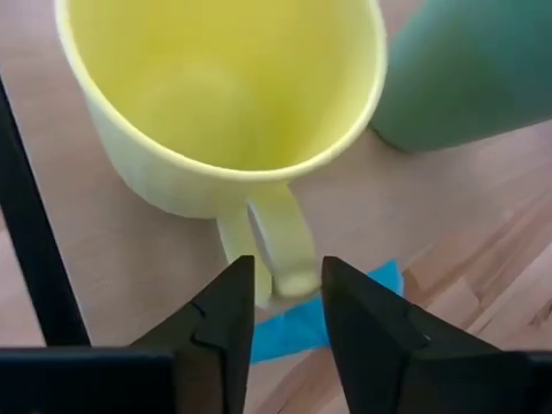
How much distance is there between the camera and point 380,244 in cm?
20.5

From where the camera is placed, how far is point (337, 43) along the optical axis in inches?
4.58

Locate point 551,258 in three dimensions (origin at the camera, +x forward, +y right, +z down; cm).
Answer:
(44.6, 32.3, 6.0)

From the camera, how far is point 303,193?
0.196 meters

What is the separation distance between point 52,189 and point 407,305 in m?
0.150

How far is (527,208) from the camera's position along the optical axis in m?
0.450

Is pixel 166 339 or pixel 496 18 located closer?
pixel 166 339

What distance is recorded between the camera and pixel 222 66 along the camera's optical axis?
0.518ft

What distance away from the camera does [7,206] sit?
4.80 inches

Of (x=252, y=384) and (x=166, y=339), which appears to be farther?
(x=252, y=384)

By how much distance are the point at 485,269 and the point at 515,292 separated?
4.6 centimetres

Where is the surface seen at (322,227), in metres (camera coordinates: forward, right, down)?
(0.196, 0.024, 0.011)

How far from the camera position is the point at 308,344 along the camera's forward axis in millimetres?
321

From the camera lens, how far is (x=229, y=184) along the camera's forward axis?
86 millimetres

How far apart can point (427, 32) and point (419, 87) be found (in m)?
0.024

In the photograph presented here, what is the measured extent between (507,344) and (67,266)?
17.13 inches

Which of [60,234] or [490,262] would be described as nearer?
[60,234]

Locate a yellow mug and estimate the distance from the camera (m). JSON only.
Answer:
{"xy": [222, 104], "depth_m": 0.164}
